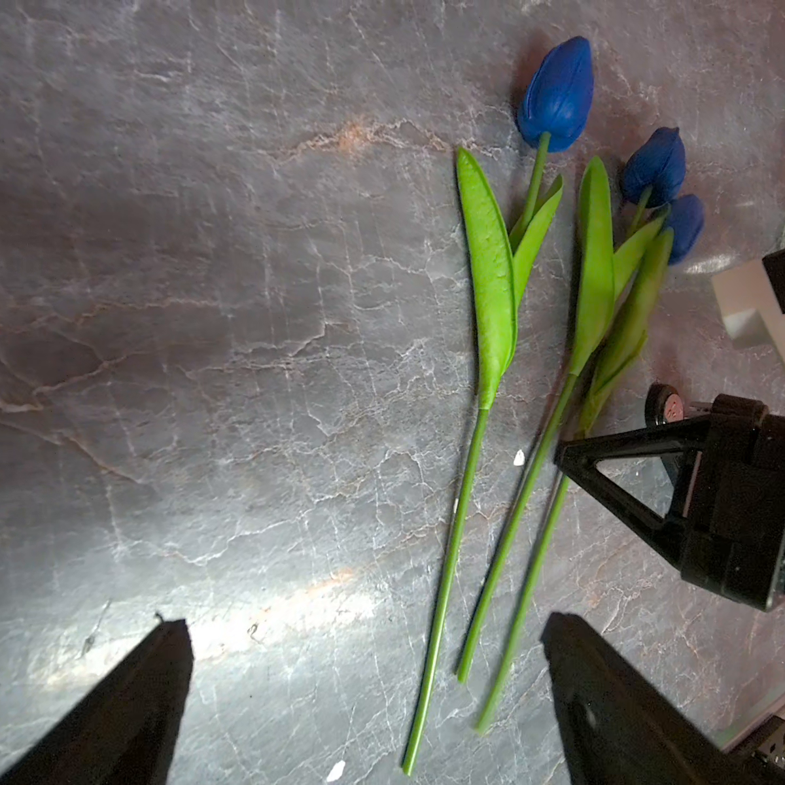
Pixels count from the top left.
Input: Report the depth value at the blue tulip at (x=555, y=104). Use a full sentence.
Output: In camera coordinates, the blue tulip at (x=555, y=104) has a depth of 8.2 inches.
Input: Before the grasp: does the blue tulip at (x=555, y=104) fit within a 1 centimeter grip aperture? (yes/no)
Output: No
